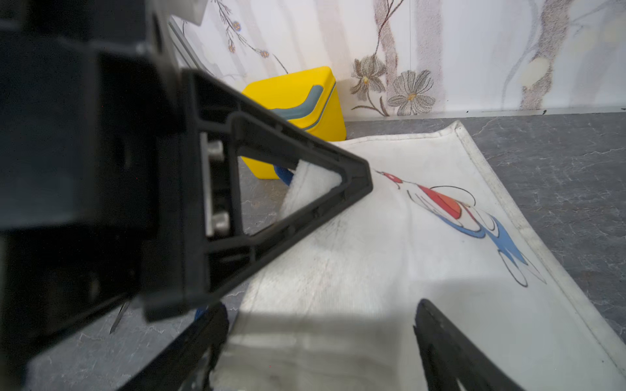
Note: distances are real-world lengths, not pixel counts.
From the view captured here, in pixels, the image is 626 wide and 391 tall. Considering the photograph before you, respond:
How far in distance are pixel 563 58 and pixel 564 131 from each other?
11.7cm

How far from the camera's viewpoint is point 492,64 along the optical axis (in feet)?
1.334

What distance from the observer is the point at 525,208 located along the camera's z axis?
0.304 m

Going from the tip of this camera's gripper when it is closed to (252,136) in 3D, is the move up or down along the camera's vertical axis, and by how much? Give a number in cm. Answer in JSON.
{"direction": "up", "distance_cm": 7.0}

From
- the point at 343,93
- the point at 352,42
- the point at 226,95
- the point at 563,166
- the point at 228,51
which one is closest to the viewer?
the point at 226,95

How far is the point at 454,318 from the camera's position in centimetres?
18.5

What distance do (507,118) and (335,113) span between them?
318 mm

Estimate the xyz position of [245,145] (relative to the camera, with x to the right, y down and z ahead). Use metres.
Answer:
(-0.028, -0.016, 0.087)

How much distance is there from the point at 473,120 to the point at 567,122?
13.0cm

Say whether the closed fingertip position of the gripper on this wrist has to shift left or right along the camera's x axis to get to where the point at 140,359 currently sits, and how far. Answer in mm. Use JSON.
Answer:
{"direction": "left", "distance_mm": 287}

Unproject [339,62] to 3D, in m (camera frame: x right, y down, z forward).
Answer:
(0.052, -0.280, 0.516)

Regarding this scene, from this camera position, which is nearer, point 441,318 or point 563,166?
point 441,318

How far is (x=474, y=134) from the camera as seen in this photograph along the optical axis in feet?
1.343

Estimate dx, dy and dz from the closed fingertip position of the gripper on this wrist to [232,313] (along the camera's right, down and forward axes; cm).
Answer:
(-13.5, 13.2, 25.4)

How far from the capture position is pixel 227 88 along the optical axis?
0.242 feet

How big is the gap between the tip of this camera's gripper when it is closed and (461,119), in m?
0.487

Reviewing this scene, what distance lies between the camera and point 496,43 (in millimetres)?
385

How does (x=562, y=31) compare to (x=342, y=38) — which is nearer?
(x=562, y=31)

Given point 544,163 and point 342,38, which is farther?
point 342,38

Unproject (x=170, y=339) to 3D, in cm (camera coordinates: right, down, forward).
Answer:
(-24.1, 22.7, 36.0)

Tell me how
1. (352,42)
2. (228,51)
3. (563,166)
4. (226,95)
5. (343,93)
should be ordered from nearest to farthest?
(226,95) < (563,166) < (352,42) < (343,93) < (228,51)

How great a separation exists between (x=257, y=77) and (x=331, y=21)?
26.8 centimetres

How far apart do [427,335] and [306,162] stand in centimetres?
8.4

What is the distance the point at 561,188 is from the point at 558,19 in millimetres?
249

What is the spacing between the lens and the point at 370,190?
112mm

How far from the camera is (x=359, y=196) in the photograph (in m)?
0.105

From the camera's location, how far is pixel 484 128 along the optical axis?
41.0 centimetres
